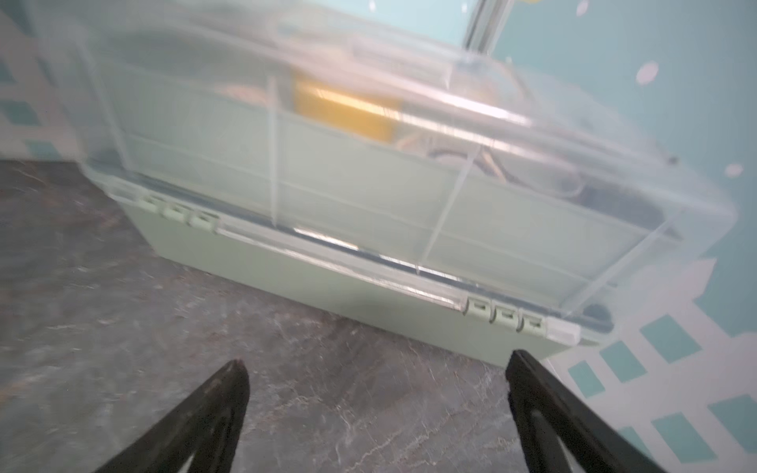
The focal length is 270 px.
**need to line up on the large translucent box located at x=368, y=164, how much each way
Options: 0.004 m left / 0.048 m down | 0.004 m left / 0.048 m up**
0.004 m left / 0.048 m up

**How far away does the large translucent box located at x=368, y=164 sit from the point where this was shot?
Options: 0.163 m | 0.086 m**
0.163 m

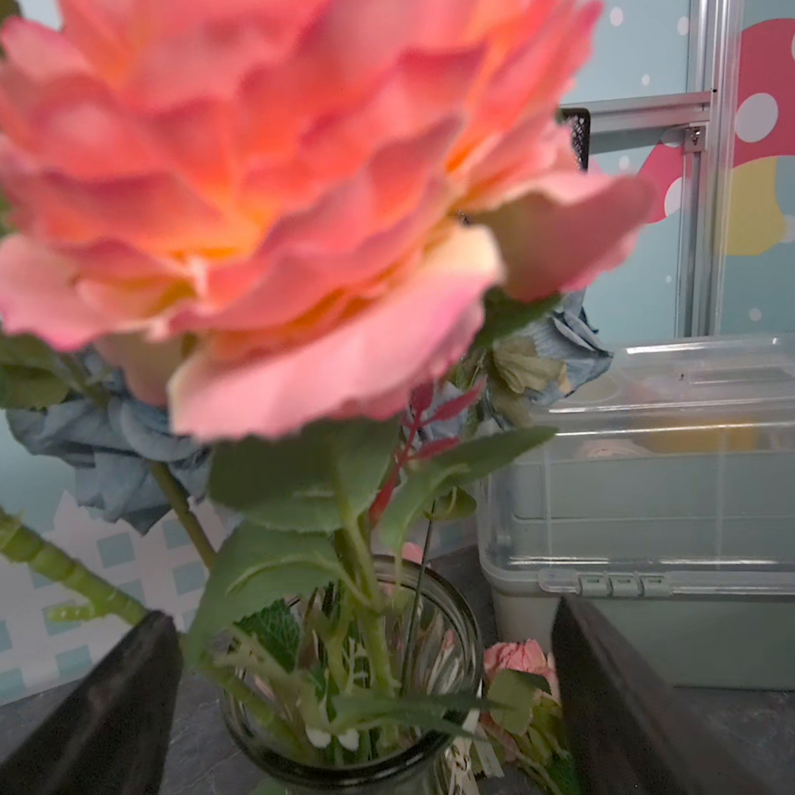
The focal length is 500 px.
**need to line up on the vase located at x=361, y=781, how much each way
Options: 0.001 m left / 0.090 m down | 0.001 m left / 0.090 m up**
0.001 m left / 0.090 m down

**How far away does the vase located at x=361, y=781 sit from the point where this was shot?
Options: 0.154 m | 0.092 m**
0.154 m

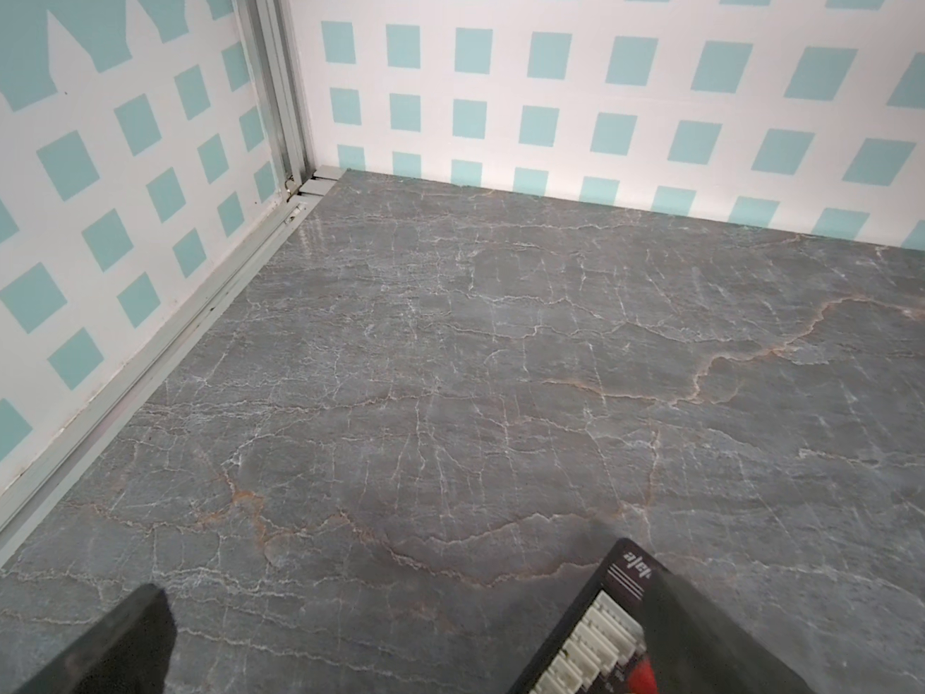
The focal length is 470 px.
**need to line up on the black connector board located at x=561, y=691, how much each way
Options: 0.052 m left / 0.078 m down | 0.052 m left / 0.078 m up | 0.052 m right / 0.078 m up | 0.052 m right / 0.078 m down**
0.052 m right / 0.078 m down

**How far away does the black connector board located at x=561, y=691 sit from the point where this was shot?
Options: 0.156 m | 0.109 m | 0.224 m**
0.156 m

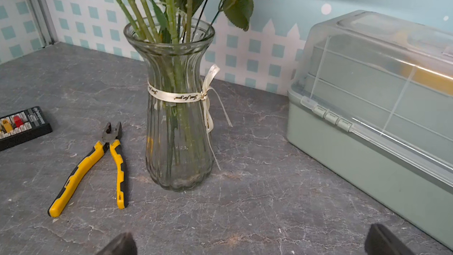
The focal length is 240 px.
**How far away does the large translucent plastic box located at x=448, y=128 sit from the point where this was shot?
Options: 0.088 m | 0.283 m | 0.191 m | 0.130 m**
0.283 m

